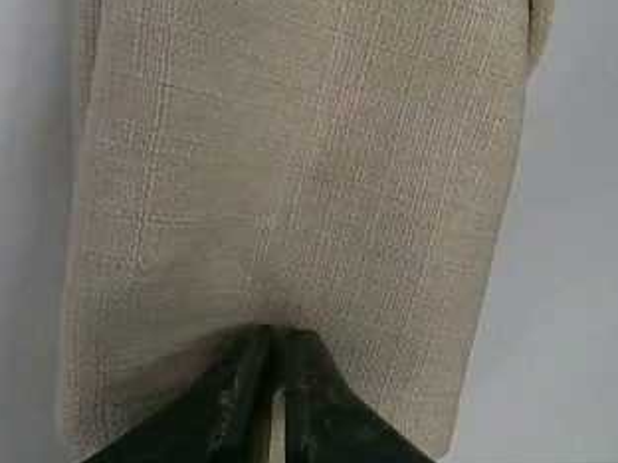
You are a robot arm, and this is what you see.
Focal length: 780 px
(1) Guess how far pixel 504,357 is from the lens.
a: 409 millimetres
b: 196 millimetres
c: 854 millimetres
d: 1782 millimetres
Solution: b
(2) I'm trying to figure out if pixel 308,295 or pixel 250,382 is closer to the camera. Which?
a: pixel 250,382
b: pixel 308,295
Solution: a
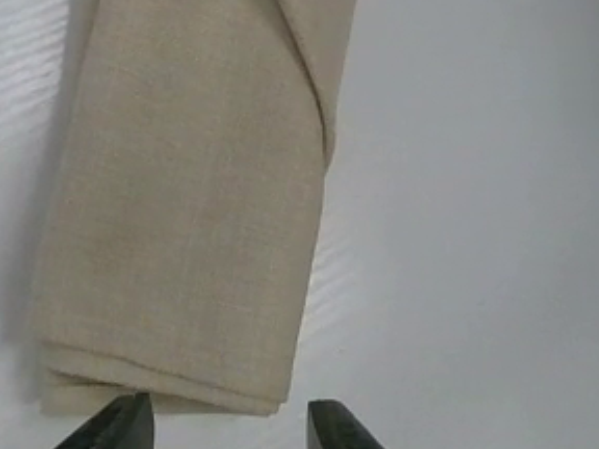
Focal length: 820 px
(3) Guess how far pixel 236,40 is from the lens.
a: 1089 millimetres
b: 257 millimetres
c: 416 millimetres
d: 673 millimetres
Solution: b
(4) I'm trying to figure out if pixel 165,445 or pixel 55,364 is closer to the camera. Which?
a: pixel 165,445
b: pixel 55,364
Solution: b
